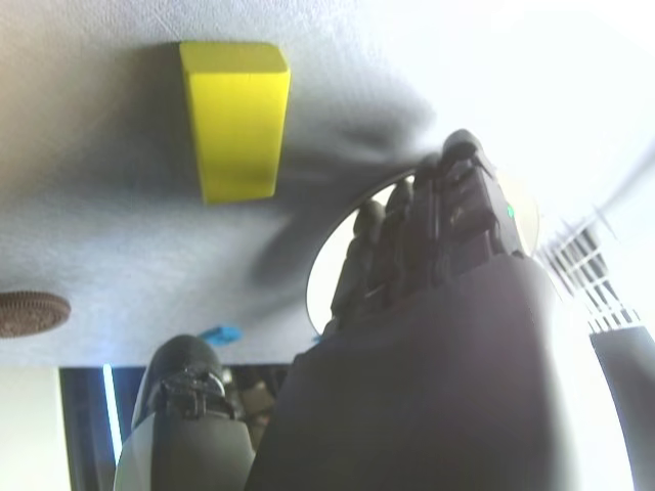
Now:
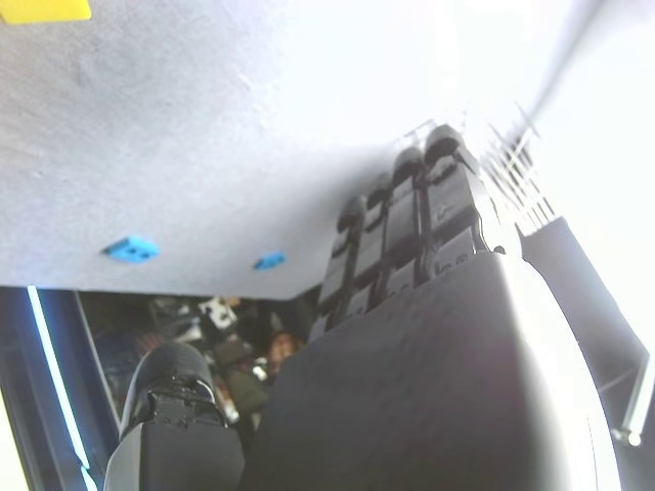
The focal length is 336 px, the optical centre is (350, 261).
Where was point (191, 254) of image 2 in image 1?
[266, 335]
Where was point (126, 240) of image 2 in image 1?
[218, 329]
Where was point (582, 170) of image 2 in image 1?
out of view
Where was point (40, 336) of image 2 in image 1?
[106, 397]
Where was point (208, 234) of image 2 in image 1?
[286, 320]
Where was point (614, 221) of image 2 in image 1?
out of view
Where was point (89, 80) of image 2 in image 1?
[242, 224]
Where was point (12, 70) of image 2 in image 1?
[185, 223]
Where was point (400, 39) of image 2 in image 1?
[503, 170]
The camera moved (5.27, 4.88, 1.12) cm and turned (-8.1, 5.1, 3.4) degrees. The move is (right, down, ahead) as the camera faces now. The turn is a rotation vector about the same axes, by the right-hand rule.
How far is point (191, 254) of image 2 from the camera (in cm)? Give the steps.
Same point in image 1: (266, 335)
Lens distortion: small
Corrected for the turn = (266, 335) rotated by (8.1, -5.1, -3.4) degrees = (239, 293)
Shift in x = 239 - 191 = 48 px
Pixels from centre = 239 - 350 = -111 px
Depth = (focal length * move right - pixels from centre * move ahead) / shift = (336 * 5.27 - (-111) * 1.12) / 48 = (1770.72 - (-124.32)) / 48 = 1895.04 / 48 = 39.5 cm
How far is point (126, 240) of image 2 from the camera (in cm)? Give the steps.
Same point in image 1: (218, 329)
Lens distortion: small
Corrected for the turn = (218, 329) rotated by (8.1, -5.1, -3.4) degrees = (188, 291)
Shift in x = 188 - 126 = 62 px
Pixels from centre = 188 - 350 = -162 px
Depth = (focal length * move right - pixels from centre * move ahead) / shift = (336 * 5.27 - (-162) * 1.12) / 62 = (1770.72 - (-181.44)) / 62 = 1952.16 / 62 = 31.5 cm
